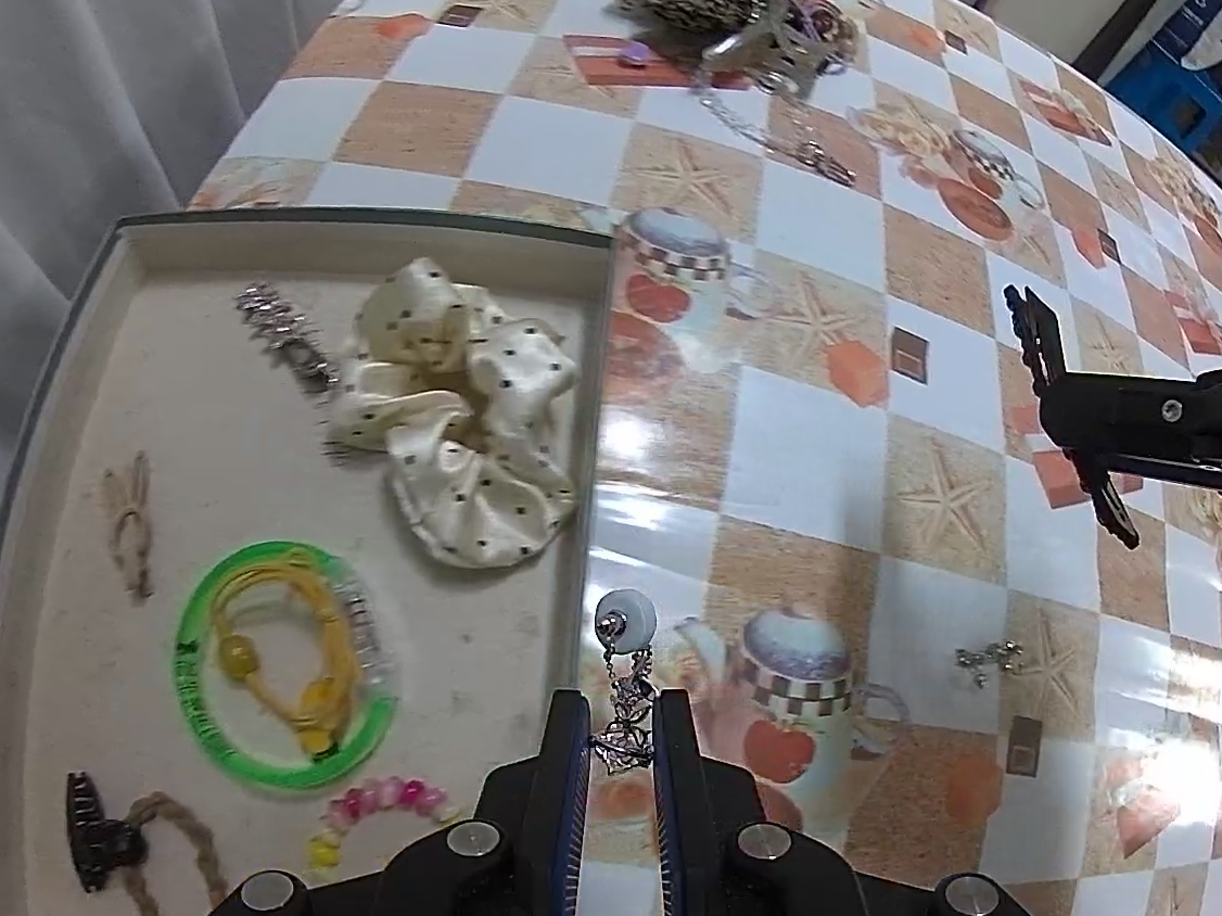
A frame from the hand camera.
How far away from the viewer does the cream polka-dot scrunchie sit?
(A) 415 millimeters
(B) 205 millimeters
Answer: (B)
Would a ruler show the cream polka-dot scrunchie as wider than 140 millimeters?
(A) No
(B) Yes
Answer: (A)
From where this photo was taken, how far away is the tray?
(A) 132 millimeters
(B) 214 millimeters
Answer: (B)
